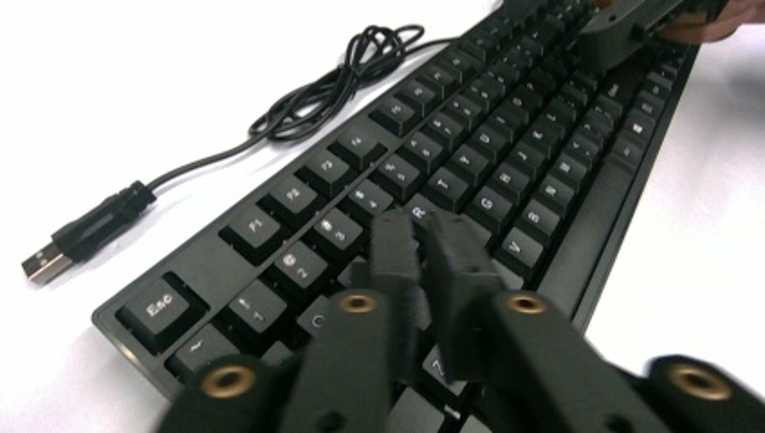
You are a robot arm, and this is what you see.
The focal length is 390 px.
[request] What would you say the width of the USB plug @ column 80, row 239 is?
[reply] 1.2 centimetres
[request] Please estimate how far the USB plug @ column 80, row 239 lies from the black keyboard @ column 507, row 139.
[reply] 18.0 centimetres
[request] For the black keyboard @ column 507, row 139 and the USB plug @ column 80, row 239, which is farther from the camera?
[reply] the black keyboard
